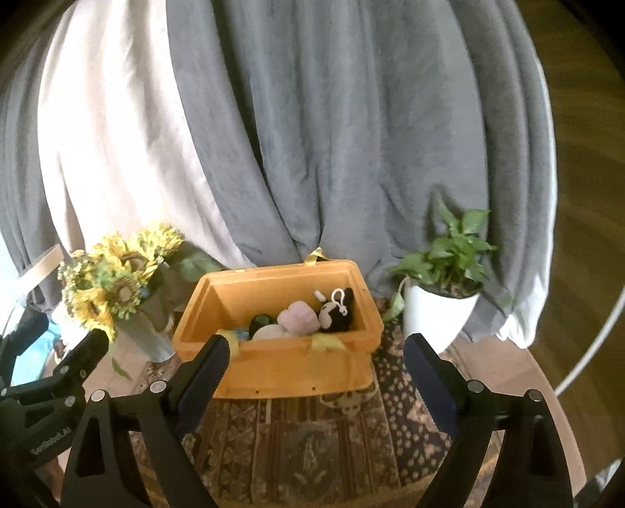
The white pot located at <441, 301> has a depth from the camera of 12.9 inches.
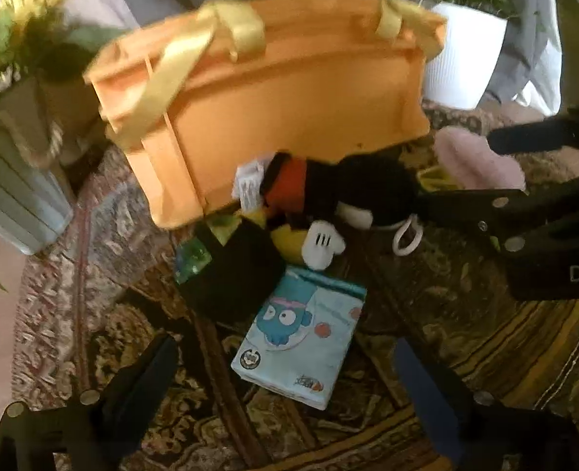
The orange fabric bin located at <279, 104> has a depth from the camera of 8.1 inches.
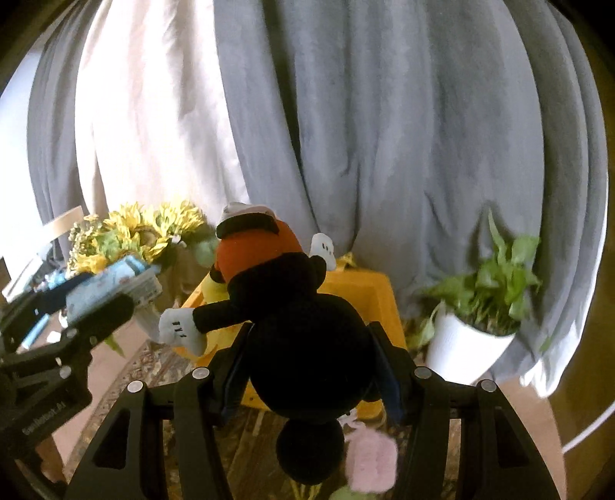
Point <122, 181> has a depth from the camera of 14.6 inches.
